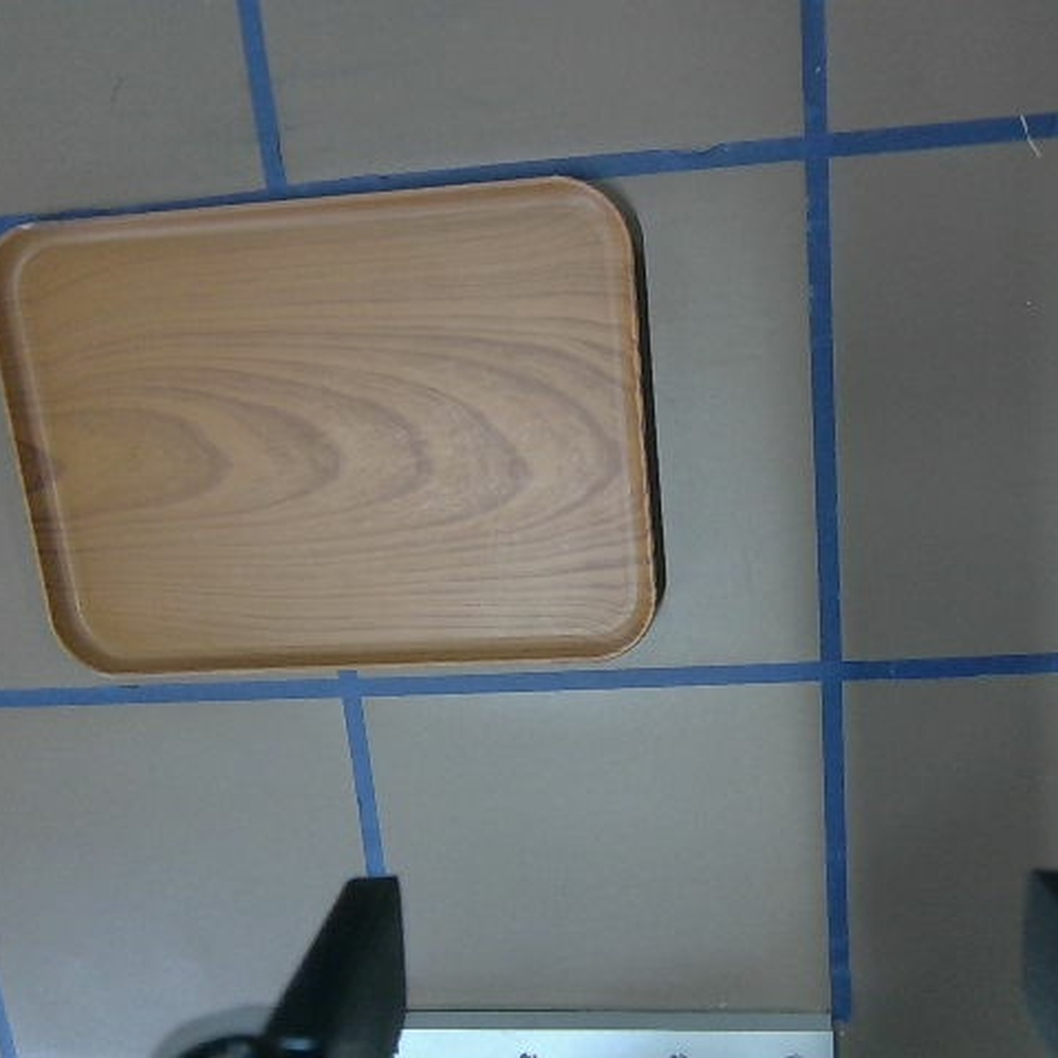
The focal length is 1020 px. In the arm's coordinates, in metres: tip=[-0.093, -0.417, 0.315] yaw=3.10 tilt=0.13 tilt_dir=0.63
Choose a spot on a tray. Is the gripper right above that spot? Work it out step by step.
Tray: at (329, 430)
Where the gripper would land: (727, 523)
Gap right in the image ≈ -0.187 m
Gap up in the image ≈ 0.046 m
Image right, in the arm's axes = (cos(yaw), sin(yaw)) = (cos(3.10), sin(3.10)) = (-0.999, 0.042)
Image up, in the arm's axes = (-sin(yaw), cos(yaw)) = (-0.042, -0.999)
Move = gap right × image right + gap up × image up = -0.187 × (-0.999, 0.042) + 0.046 × (-0.042, -0.999) = (0.185, -0.054) m
Target = tip + move = (-0.093, -0.417) + (0.185, -0.054) = (0.092, -0.471) m
Length of the move = √(0.185² + (-0.054)²) = 0.193 m
Lined up (within 0.02 m)? 0.193 ≥ 0.02, so no
